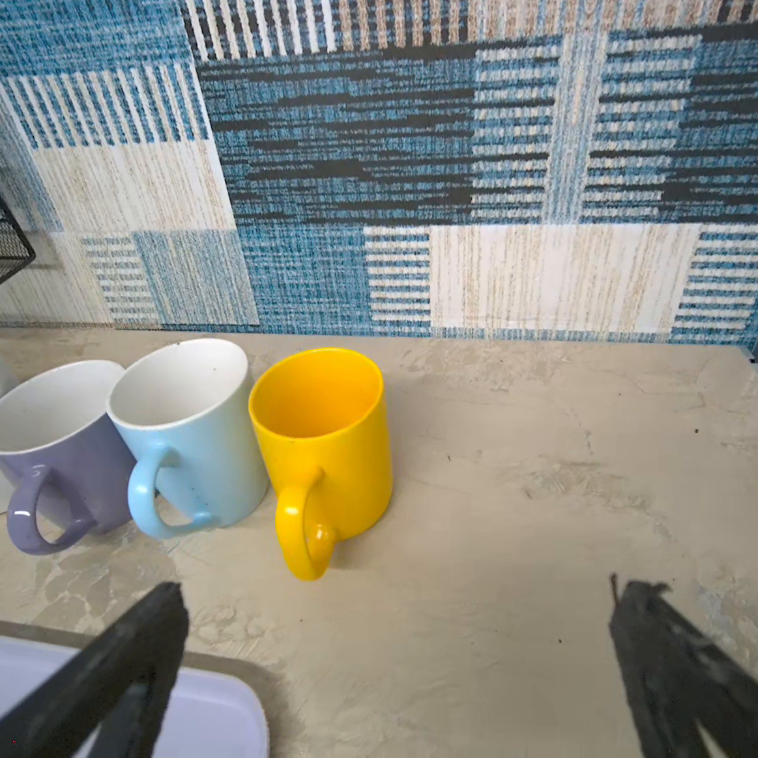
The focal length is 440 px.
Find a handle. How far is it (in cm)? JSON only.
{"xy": [23, 504], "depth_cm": 24.6}
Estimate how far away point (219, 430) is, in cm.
25.7
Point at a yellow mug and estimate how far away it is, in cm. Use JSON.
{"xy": [319, 397], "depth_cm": 31.4}
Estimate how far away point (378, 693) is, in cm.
22.8
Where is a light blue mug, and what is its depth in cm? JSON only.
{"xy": [180, 450], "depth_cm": 25.0}
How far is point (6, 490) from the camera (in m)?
0.315
